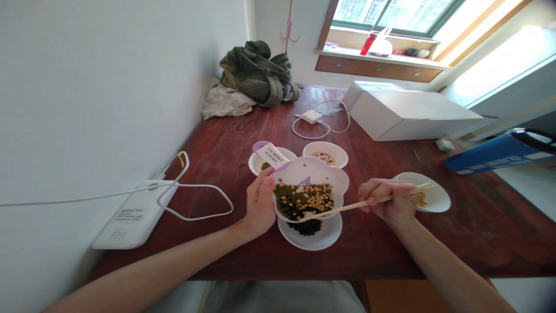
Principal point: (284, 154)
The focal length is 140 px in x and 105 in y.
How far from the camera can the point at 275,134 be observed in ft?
1.54

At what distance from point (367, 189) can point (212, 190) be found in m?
0.32

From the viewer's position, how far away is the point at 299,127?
1.691 feet

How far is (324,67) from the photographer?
154.7 centimetres

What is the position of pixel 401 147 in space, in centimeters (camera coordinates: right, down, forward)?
(42.3, -3.2, 49.9)

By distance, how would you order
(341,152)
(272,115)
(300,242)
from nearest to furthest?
(300,242) < (341,152) < (272,115)

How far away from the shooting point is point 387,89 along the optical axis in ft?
1.76

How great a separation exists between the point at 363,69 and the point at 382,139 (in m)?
1.69

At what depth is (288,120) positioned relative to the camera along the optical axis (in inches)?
21.10

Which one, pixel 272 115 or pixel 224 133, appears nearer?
pixel 224 133

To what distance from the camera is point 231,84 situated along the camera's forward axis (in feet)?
1.67

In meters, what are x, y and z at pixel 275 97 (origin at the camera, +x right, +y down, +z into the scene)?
(-0.037, -0.277, 0.512)

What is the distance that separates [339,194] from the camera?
0.25 m

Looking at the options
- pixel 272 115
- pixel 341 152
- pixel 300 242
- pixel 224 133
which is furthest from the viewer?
pixel 272 115

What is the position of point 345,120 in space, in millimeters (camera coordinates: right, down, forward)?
(252, -187, 576)

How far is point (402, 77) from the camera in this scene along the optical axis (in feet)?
5.44

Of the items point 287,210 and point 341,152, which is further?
point 341,152

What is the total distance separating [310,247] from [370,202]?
13.6 centimetres

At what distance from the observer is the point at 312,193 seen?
0.26 meters

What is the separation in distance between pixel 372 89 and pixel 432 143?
36.4 cm

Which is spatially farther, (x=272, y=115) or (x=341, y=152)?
(x=272, y=115)

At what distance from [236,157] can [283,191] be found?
206mm

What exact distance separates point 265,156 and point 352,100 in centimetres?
55.7
